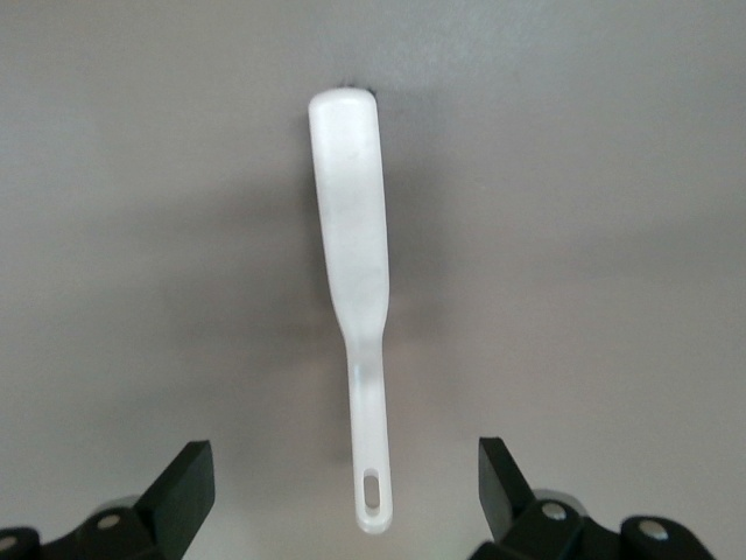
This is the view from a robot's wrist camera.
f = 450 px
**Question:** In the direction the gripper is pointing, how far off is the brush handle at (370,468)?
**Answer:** Roughly 12.3 centimeters.

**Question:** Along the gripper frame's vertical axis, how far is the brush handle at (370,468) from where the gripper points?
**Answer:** 7.7 centimeters down.

